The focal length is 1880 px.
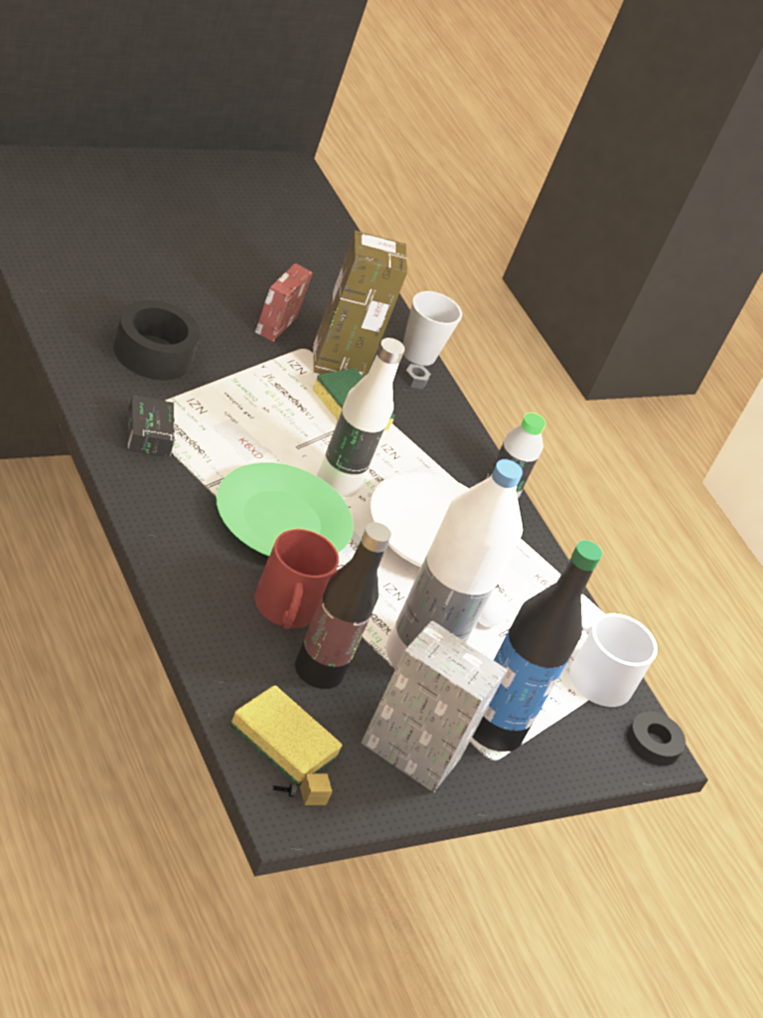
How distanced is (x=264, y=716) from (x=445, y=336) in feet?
2.561

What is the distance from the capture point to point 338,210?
9.614 feet

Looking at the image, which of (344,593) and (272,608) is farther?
(272,608)

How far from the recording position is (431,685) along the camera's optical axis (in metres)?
2.040

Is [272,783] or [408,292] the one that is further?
[408,292]

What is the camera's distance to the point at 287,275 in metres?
2.613

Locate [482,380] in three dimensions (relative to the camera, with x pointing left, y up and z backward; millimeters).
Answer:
(-207, 264, -3858)

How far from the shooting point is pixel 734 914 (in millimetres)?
3014

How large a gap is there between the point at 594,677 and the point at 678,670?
3.780 ft

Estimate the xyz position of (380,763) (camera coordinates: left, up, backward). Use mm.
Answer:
(2, -288, -2124)

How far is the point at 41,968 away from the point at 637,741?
0.895 meters

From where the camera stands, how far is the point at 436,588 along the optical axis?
7.042ft

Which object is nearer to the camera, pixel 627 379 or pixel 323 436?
pixel 323 436

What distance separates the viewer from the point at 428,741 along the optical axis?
208.3cm

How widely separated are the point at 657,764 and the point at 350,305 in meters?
0.743

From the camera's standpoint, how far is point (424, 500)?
246.3 centimetres

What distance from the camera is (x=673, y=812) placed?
3135 mm
